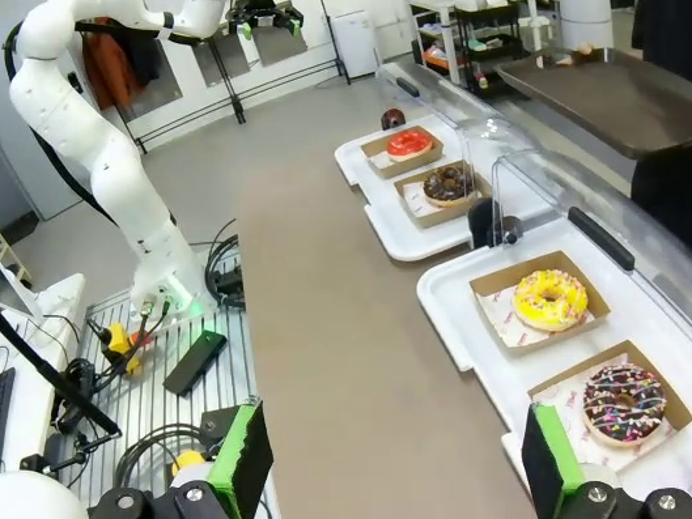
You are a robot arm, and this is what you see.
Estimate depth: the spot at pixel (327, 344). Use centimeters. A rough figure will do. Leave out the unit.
65
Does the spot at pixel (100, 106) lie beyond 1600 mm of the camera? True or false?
true
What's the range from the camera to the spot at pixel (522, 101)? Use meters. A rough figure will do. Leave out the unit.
2.96
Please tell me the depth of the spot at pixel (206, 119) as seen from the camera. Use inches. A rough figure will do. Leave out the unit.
163
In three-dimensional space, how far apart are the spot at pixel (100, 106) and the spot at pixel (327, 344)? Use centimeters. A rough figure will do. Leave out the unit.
392
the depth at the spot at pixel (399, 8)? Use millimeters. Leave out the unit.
3969
